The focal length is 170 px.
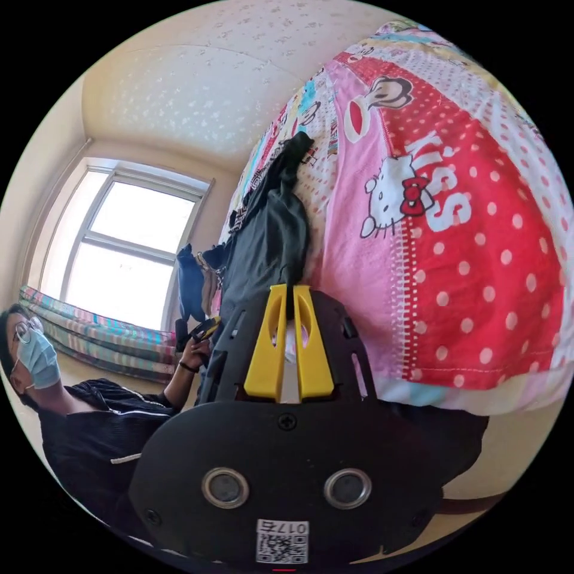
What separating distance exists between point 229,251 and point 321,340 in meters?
0.653

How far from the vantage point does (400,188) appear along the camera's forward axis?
0.101m

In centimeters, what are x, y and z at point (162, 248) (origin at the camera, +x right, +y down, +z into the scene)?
(-125.6, -44.6, 139.1)

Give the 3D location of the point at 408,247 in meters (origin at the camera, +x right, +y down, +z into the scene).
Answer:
(0.086, -0.032, 0.097)

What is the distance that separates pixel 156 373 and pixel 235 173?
2125mm

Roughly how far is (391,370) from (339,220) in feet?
0.510

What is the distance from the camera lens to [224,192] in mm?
1557

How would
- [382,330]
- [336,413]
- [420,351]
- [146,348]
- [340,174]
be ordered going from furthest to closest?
[146,348] > [340,174] > [382,330] > [420,351] > [336,413]

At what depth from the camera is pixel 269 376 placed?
64mm

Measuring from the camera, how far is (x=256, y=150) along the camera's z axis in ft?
3.548

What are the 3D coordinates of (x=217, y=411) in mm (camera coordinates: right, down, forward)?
(-23, 40, 45)

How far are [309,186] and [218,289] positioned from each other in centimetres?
55.8

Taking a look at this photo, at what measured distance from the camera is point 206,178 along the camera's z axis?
145.4cm

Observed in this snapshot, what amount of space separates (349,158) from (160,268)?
1.788 metres

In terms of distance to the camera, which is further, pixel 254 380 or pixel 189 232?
pixel 189 232

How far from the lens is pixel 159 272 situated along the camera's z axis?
1.365 metres

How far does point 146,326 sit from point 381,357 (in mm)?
1837

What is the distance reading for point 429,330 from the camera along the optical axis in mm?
79

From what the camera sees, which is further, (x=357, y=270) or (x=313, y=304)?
(x=357, y=270)

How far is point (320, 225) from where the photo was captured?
0.206 meters

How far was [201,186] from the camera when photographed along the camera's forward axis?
1.492 metres

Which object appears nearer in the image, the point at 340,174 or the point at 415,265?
the point at 415,265

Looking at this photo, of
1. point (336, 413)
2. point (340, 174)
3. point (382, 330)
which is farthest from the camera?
point (340, 174)
